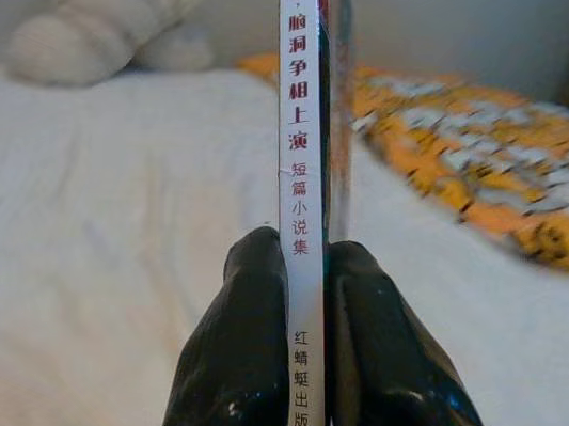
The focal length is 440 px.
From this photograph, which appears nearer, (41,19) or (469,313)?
(469,313)

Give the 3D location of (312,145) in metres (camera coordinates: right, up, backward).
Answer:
(0.005, 0.013, -0.082)

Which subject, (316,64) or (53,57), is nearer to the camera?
(316,64)

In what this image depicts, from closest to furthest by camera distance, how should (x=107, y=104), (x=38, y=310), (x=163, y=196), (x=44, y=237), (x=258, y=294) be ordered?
(x=258, y=294)
(x=38, y=310)
(x=44, y=237)
(x=163, y=196)
(x=107, y=104)

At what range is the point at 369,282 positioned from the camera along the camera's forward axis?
7.3cm

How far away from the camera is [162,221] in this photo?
17.77 inches

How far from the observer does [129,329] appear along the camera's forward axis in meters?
0.31

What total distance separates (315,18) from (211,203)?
0.43 m

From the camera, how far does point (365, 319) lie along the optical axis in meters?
0.07

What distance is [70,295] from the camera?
334mm

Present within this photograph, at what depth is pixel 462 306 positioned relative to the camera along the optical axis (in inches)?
15.82

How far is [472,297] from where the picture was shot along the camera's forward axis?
417 mm

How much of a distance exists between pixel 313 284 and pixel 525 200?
0.64 metres

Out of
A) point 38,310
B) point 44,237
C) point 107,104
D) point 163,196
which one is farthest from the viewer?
point 107,104

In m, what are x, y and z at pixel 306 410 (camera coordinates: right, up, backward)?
(0.004, -0.037, -0.081)

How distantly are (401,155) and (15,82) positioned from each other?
0.72 metres

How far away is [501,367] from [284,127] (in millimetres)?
338

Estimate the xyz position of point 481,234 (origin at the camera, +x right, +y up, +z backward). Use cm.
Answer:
(22.7, -2.5, -50.8)

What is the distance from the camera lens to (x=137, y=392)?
26.8cm

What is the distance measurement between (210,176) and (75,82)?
476 mm

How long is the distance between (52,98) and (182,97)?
234 mm

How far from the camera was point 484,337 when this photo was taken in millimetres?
370

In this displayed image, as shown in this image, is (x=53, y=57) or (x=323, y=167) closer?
(x=323, y=167)
